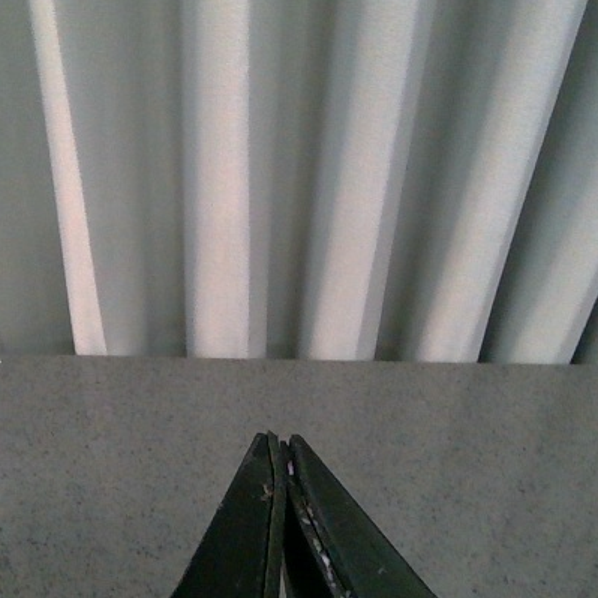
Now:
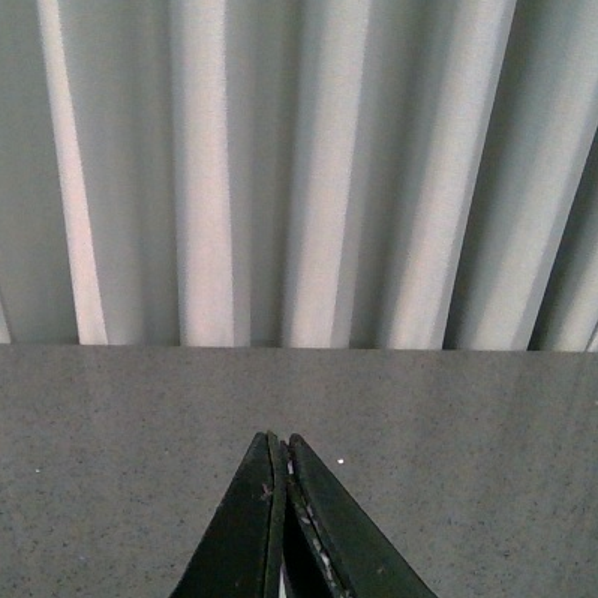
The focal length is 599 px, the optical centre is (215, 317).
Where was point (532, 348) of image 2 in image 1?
[577, 362]
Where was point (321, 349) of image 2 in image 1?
[345, 362]
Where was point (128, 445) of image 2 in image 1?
[133, 482]
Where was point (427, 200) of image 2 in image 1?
[473, 201]
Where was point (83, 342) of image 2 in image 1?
[79, 352]
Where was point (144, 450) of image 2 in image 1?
[152, 488]
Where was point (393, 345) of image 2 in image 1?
[424, 357]
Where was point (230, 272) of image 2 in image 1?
[245, 278]
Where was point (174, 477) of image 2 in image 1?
[187, 523]
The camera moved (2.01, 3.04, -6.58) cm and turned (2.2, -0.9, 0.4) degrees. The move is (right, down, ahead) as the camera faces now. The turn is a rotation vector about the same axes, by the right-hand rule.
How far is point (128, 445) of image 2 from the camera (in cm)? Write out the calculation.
Match in image 1: (133, 482)
Lens distortion: small
With the camera's turn undone = (133, 482) rotated by (-2.2, 0.9, -0.4) degrees = (143, 507)
Disparity in y = 507 − 445 = 62 px
Pixels from centre = 507 − 317 = 190 px
Depth = (focal length × move down − pixels from centre × move ahead) / disparity = (599 × 3.04 − 190 × (-6.58)) / 62 = (1820.96 − (-1250.2)) / 62 = 3071.16 / 62 = 49.5 cm
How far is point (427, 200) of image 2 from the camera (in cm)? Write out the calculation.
Match in image 1: (473, 201)
Lens distortion: small
With the camera's turn undone = (473, 201) rotated by (-2.2, 0.9, -0.4) degrees = (482, 222)
Disparity in x = 482 − 427 = 55 px
Pixels from centre = 482 − 215 = 267 px
Depth = (focal length × move right − pixels from centre × move ahead) / disparity = (599 × 2.01 − 267 × (-6.58)) / 55 = (1203.99 − (-1756.86)) / 55 = 2960.85 / 55 = 53.8 cm
